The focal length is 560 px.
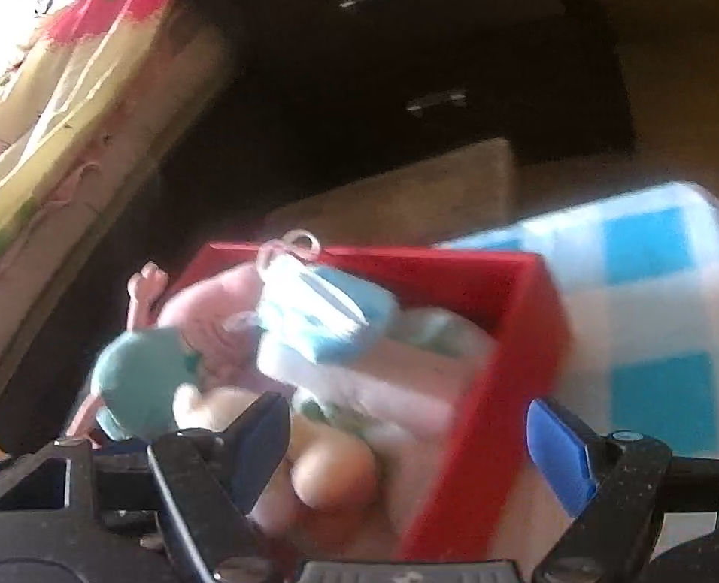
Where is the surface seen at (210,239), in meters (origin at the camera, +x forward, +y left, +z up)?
(0.777, 0.212, 0.073)

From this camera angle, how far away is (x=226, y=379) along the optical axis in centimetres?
35.6

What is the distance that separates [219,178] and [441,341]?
589mm

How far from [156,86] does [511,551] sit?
717 mm

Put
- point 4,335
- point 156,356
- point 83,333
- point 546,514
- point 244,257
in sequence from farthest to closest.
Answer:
point 83,333 > point 4,335 > point 244,257 > point 156,356 > point 546,514

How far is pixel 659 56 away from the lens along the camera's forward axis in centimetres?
85.4

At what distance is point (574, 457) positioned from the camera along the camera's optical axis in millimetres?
99

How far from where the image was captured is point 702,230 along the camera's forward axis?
28.7 centimetres

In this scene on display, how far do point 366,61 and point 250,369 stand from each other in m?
0.558

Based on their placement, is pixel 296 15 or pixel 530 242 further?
pixel 296 15

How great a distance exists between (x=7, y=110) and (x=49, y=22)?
341 mm

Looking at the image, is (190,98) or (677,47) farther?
(677,47)

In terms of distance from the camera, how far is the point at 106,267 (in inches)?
25.12

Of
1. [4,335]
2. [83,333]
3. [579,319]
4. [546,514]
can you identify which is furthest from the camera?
[83,333]

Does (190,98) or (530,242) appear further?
(190,98)

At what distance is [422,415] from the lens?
0.796 ft

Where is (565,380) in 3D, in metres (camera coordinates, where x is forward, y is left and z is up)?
(0.279, -0.108, -0.048)

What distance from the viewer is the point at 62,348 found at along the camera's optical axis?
0.577 m

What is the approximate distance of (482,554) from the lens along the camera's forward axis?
23.5 cm

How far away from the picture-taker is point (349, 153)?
91.7 cm

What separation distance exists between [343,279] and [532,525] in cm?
15.0

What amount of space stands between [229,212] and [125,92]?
0.239 m

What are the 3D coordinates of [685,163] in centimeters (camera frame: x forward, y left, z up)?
(67.7, -45.5, 17.9)
